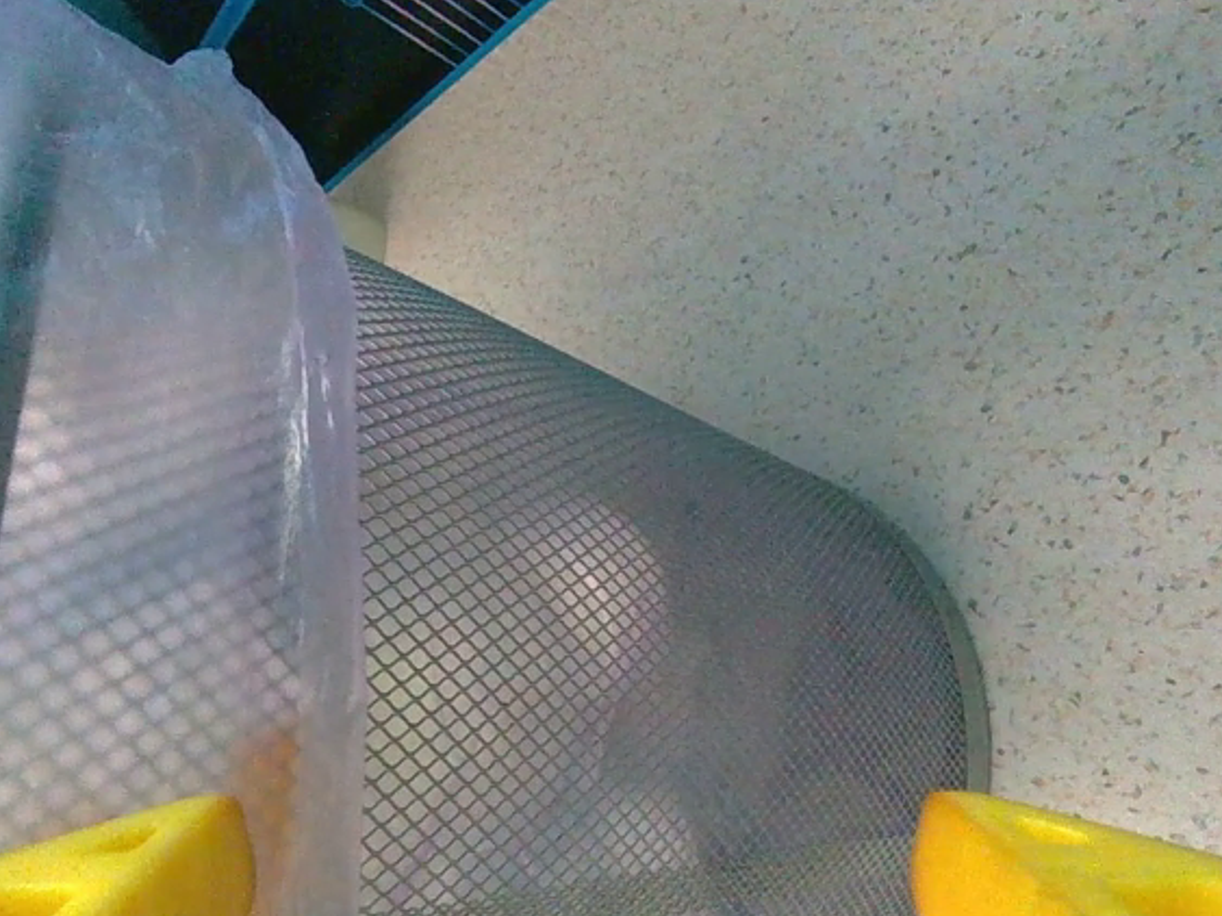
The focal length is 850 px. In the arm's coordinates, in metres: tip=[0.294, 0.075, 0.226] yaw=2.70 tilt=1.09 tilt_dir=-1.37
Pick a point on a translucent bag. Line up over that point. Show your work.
Translucent bag: pixel (170, 650)
Going straight down, the gripper lands at: (1188, 820)
Error right in the picture ~ -0.038 m
Error up in the picture ~ 0.022 m
Picture right, in the arm's axes = (cos(yaw), sin(yaw)) = (cos(2.70), sin(2.70)) = (-0.904, 0.427)
Picture up, in the arm's axes = (-sin(yaw), cos(yaw)) = (-0.427, -0.904)
Move = error right * picture right + error up * picture up = -0.038 * (-0.904, 0.427) + 0.022 * (-0.427, -0.904) = (0.025, -0.036) m
Target = tip + move = (0.294, 0.075) + (0.025, -0.036) = (0.319, 0.039) m
Distance to move = sqrt(0.025**2 + (-0.036)**2) = 0.044 m
Lined up already (within 0.02 m)? 0.044 >= 0.02, so no
